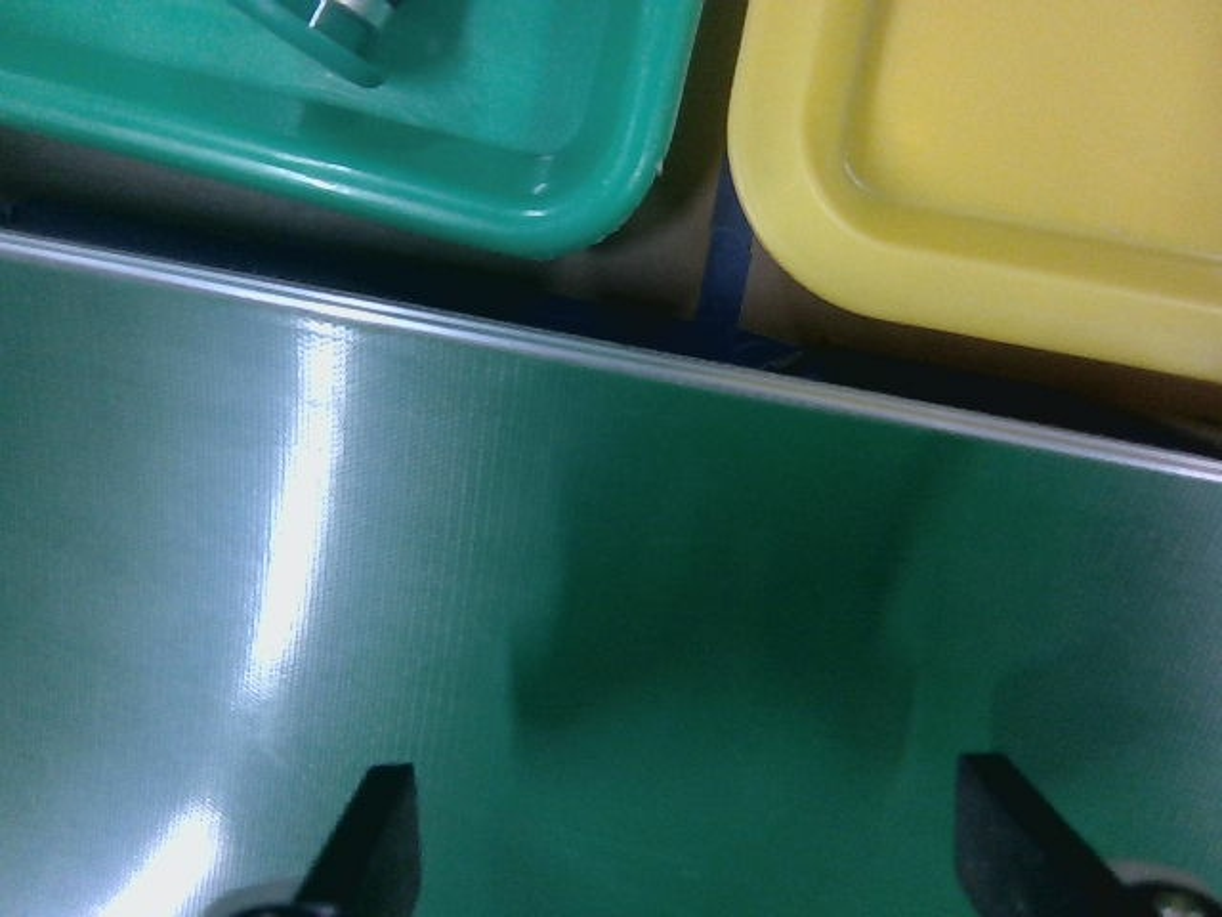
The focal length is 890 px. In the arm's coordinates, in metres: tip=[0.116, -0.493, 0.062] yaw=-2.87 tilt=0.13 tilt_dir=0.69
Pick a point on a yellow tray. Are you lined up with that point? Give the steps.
Yellow tray: at (990, 170)
Where the gripper would land: (680, 778)
Error right in the image ≈ 0.065 m
Error up in the image ≈ 0.111 m
Image right, in the arm's axes = (cos(yaw), sin(yaw)) = (cos(-2.87), sin(-2.87)) = (-0.963, -0.268)
Image up, in the arm's axes = (-sin(yaw), cos(yaw)) = (0.268, -0.963)
Move = error right × image right + error up × image up = 0.065 × (-0.963, -0.268) + 0.111 × (0.268, -0.963) = (-0.033, -0.124) m
New position = tip + move = (0.116, -0.493) + (-0.033, -0.124) = (0.083, -0.617) m
Length of the move = √((-0.033)² + (-0.124)²) = 0.128 m
Lined up (within 0.02 m)? 0.128 ≥ 0.02, so no
